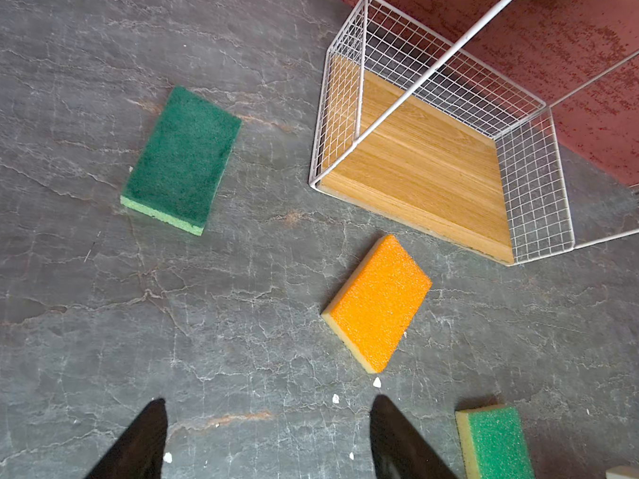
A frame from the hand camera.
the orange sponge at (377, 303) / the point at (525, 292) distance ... 11 inches
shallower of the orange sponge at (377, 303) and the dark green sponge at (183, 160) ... the dark green sponge
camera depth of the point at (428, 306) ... 15 inches
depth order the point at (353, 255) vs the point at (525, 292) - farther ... the point at (525, 292)
